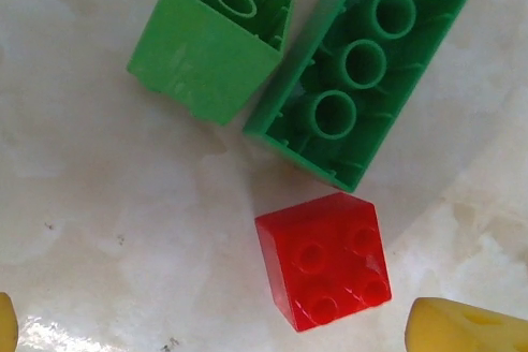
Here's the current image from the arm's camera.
The small red lego — how wide is it in reality (centimetres)?

3.4 centimetres

What's the distance to the small red lego from the camera position (centimetres)?

11.7 centimetres

